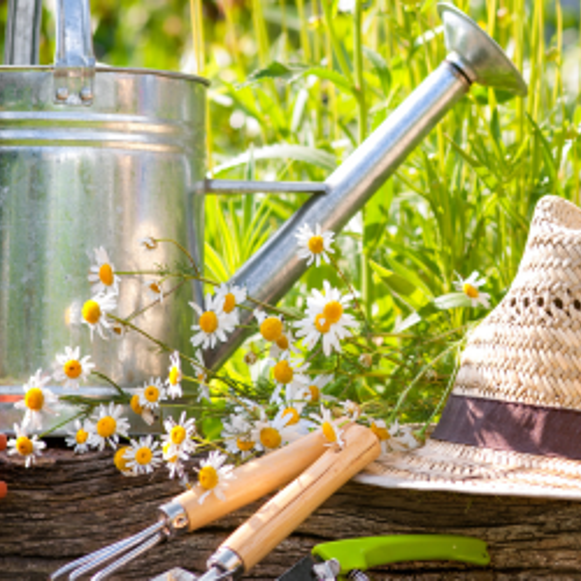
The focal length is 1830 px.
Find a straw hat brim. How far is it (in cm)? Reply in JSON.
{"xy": [538, 477], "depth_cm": 118.1}
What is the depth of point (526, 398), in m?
1.216
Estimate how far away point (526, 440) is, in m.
1.210
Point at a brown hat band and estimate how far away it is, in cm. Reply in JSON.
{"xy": [579, 438], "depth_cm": 119.6}
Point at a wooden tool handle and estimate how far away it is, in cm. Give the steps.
Position in the image: (254, 479)
Edges: (189, 514), (324, 442)
Size in pixels = √((324 − 189)² + (514 − 442)²) = 153 px
True size ≈ 9.8 cm
Depth = focal length × true size ÷ size in pixels = 1830 × 9.8 ÷ 153 = 117.2 cm
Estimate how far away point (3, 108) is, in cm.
126.8
